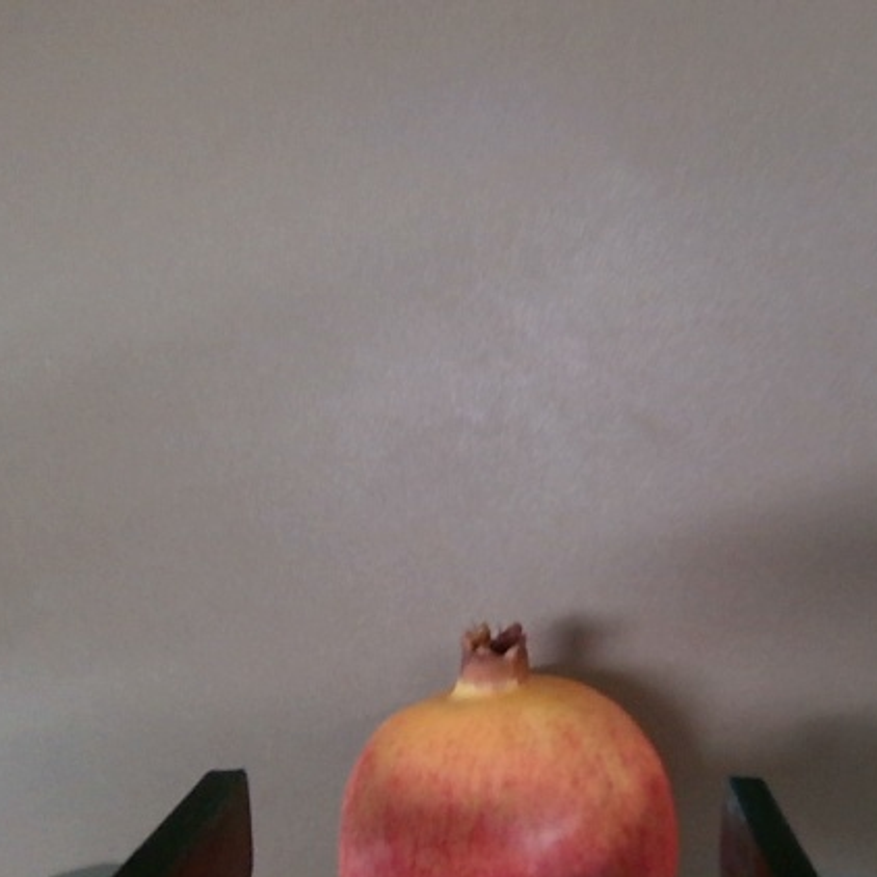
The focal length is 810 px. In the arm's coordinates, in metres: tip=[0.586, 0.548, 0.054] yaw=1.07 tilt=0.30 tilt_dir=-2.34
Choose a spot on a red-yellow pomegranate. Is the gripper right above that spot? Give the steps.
Red-yellow pomegranate: pixel (510, 846)
Going straight down, the gripper lands at: (492, 794)
Offset right in the picture ≈ 0.010 m
Offset up in the picture ≈ -0.003 m
Picture right, in the arm's axes = (cos(yaw), sin(yaw)) = (cos(1.07), sin(1.07)) = (0.480, 0.877)
Picture up, in the arm's axes = (-sin(yaw), cos(yaw)) = (-0.877, 0.480)
Move = offset right × picture right + offset up × picture up = 0.010 × (0.480, 0.877) + (-0.003) × (-0.877, 0.480) = (0.007, 0.007) m
Goal = tip + move = (0.586, 0.548) + (0.007, 0.007) = (0.593, 0.555) m
Distance to move = √(0.007² + 0.007²) = 0.010 m
Lined up (within 0.02 m)? 0.010 < 0.02, so yes
